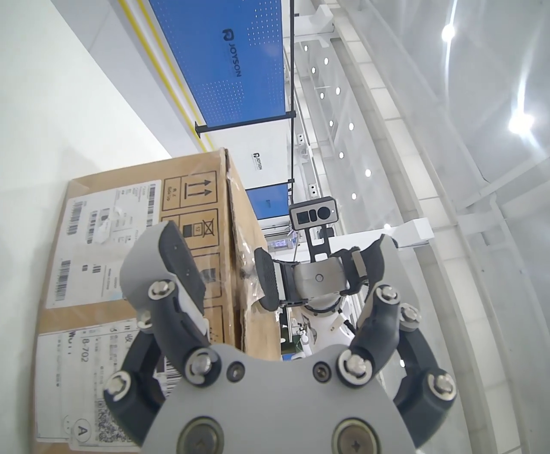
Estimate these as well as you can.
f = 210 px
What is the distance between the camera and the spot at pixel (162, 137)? ~1.58 m.
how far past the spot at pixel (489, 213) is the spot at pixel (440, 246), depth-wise ~0.67 m.
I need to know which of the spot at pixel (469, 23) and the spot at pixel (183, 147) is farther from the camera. The spot at pixel (469, 23).
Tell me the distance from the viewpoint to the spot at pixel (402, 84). ~5.42 m.
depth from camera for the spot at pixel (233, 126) ~2.37 m.
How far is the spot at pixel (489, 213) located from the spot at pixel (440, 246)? ~1.24 m.
